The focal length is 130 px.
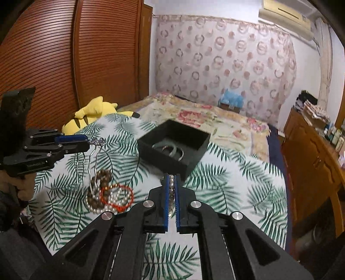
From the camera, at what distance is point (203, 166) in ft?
1.026

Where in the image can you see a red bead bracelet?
[117, 197]

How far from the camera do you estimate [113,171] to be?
284 millimetres

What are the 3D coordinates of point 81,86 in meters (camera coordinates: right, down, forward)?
(-0.696, -0.450, 0.776)

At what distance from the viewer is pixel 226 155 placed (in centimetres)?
34.6

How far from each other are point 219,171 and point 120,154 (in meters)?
0.252

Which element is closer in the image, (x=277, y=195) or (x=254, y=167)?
(x=277, y=195)

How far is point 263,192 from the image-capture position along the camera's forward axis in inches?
9.57

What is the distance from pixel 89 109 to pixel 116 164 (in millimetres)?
582

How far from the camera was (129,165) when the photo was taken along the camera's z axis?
30.4cm

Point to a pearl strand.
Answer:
[171,187]

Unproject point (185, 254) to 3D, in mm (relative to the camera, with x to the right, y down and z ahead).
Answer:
(22, 171, 155)

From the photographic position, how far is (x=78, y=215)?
185 mm

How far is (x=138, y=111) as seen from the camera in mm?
1110

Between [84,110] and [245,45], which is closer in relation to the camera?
[84,110]

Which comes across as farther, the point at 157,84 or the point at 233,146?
the point at 157,84

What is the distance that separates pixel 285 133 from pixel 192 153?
6.854 ft

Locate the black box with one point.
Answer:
(200, 138)

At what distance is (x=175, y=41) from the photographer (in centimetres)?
167.7

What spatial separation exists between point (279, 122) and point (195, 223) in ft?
7.504
